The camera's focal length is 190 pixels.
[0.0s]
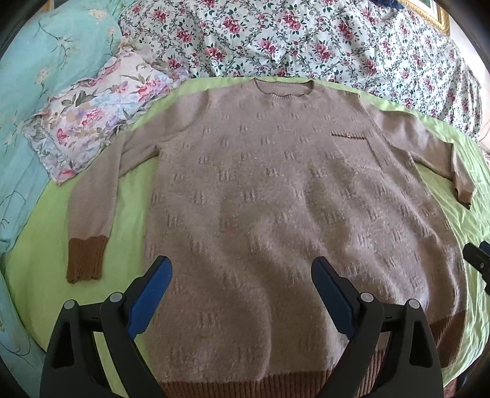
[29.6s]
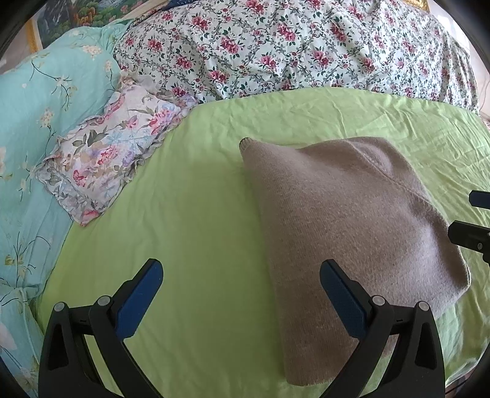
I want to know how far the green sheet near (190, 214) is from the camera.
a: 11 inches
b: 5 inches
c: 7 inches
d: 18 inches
a
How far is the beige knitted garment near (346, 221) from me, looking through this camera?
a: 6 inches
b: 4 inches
a
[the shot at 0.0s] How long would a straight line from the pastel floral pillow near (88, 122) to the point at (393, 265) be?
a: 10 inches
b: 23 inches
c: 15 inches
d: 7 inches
b
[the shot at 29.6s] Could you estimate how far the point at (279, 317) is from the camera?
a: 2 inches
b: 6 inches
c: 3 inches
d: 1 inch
b
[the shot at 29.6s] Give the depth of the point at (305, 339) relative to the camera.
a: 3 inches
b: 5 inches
b
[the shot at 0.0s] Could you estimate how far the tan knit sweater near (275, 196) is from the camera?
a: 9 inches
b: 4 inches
a
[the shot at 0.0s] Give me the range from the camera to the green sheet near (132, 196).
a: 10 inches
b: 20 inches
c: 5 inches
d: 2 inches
a
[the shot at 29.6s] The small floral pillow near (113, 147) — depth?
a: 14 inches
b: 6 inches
a
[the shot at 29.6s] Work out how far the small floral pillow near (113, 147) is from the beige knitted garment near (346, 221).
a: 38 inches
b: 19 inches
b
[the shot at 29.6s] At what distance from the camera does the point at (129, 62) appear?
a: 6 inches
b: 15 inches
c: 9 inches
b
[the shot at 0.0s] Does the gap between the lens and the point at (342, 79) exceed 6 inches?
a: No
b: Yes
b
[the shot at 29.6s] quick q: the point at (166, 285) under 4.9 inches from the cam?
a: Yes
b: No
b
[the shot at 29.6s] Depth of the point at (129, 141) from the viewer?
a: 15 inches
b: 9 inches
a
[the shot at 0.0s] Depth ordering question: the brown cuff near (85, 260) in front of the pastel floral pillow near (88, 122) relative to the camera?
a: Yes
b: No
a
